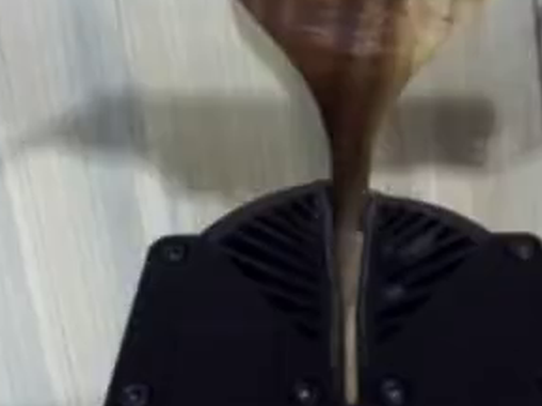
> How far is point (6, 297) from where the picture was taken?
27.9 centimeters or so.
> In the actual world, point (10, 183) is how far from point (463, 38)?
My estimate is 18.2 centimeters.
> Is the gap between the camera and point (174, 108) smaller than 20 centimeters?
No
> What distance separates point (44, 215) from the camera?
Looks like 27.2 centimeters.
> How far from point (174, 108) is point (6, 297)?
9.7 centimeters
